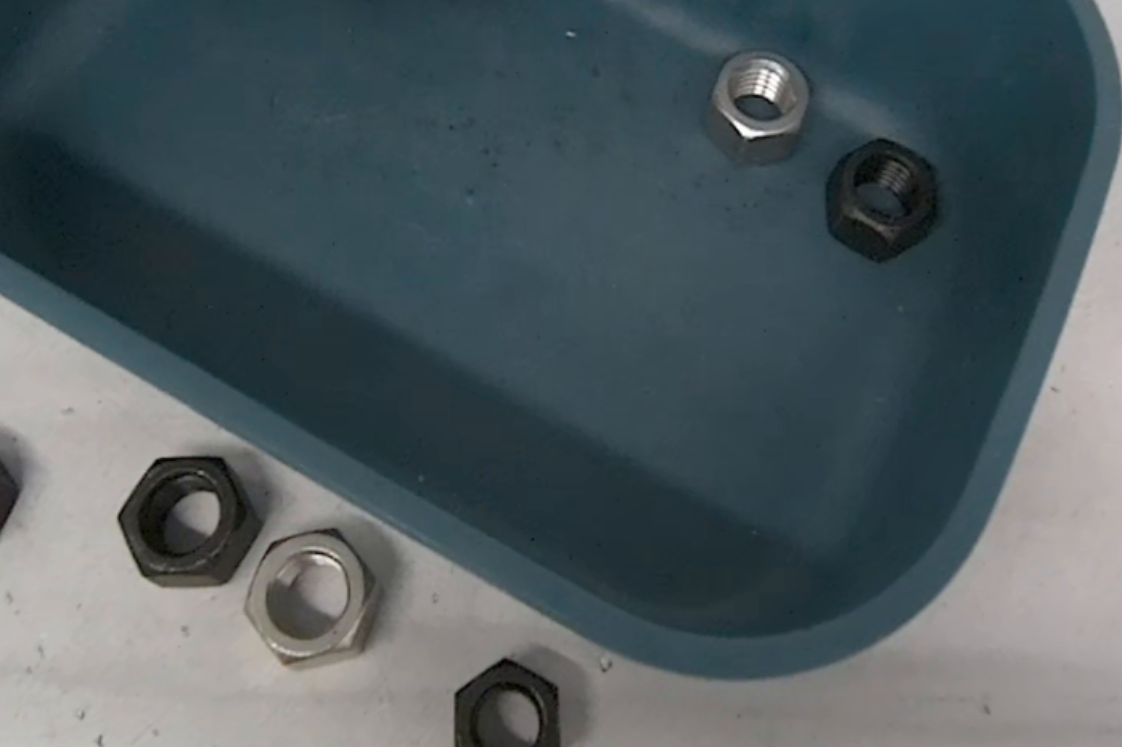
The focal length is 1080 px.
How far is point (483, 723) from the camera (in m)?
0.220
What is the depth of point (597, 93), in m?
0.278
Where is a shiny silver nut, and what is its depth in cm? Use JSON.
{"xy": [757, 98], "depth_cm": 27.9}
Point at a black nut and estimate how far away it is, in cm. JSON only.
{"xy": [179, 479], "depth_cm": 22.7}
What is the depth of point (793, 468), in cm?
24.4
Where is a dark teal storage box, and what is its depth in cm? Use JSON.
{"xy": [372, 191], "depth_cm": 26.3}
